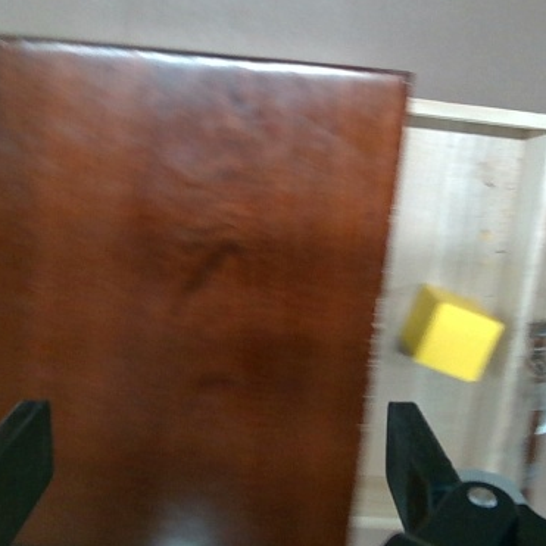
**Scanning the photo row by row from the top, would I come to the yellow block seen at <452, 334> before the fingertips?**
Yes.

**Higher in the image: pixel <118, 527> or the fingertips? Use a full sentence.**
In the image, the fingertips appear higher than pixel <118, 527>.

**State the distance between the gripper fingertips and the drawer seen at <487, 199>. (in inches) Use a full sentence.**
From the fingertips, the distance to the drawer seen at <487, 199> comes to 13.5 inches.

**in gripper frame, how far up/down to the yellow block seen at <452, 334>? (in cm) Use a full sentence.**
The TCP, moving up or down in the tool frame to center on the yellow block seen at <452, 334>, needs to go 5.2 centimetres down.

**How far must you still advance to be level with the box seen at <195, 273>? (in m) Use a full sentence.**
Projected onto the approach axis, the distance from the fingertips to the box seen at <195, 273> comes to 0.195 metres.

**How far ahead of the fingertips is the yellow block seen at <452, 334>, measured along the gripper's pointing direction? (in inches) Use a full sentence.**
In the pointing direction, the distance still to close between the jaws and the yellow block seen at <452, 334> is 9.4 inches.

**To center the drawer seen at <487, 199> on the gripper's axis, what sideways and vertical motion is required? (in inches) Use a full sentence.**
In the gripper's frame, pointing the fingers straight at the drawer seen at <487, 199> calls for a shift of 7.5 inches to the right and 1.7 inches up.

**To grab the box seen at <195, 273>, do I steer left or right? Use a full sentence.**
Aligning the TCP with the box seen at <195, 273> requires a shift to the left.

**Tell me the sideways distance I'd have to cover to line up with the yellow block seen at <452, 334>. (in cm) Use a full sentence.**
The side-to-side move that centers the gripper on the yellow block seen at <452, 334> is 15.0 centimetres to the right.

